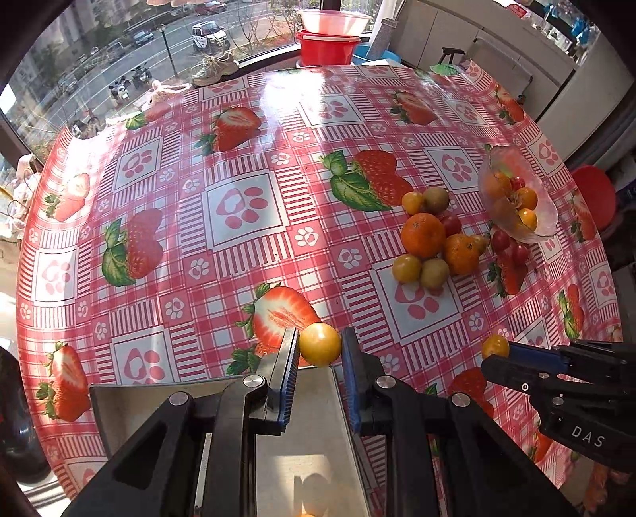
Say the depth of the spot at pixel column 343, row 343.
0.110 m.
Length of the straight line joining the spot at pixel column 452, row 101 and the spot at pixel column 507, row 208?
0.269 m.
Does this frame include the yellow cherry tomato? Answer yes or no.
Yes.
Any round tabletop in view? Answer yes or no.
Yes.
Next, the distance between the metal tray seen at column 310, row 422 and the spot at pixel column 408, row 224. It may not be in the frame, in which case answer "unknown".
0.176 m.
